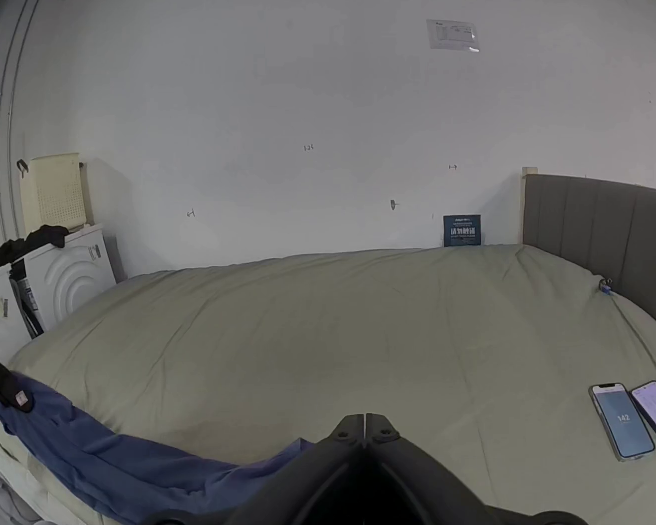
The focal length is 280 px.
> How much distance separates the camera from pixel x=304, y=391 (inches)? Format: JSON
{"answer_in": 16.3}
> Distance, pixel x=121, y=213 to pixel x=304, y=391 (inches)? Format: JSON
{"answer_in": 65.3}
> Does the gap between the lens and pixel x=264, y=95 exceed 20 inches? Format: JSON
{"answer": true}
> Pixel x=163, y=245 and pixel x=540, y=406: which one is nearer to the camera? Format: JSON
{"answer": "pixel x=540, y=406"}
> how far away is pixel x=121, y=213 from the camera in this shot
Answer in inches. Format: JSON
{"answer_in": 56.1}
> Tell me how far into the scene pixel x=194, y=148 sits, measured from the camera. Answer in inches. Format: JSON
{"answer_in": 49.7}
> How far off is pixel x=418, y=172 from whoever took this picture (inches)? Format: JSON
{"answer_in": 45.3}
